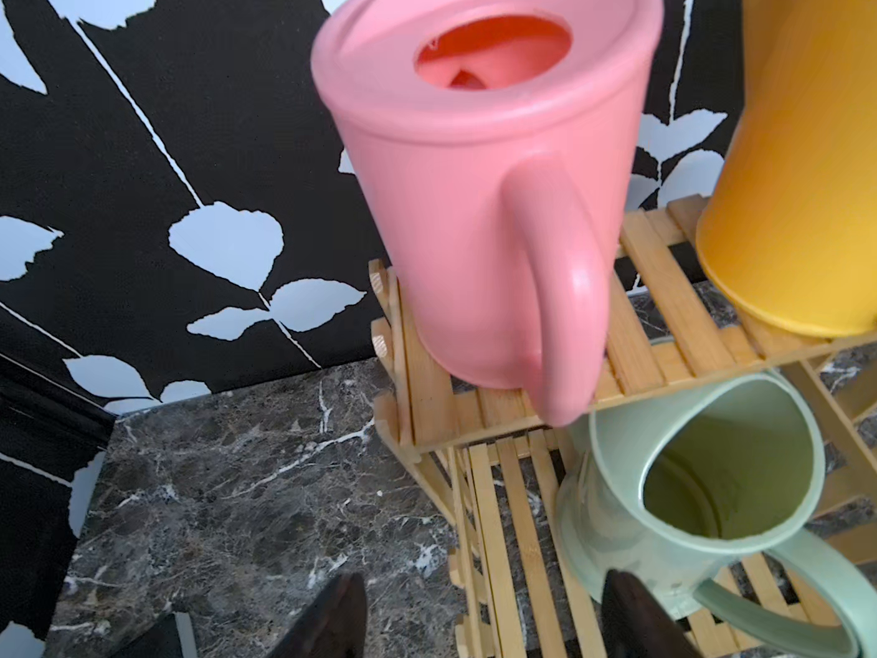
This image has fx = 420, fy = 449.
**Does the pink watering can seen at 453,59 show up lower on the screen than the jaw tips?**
no

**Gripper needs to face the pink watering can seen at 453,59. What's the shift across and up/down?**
0.9 centimetres to the left and 10.5 centimetres up

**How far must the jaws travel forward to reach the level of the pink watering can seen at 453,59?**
8.8 centimetres

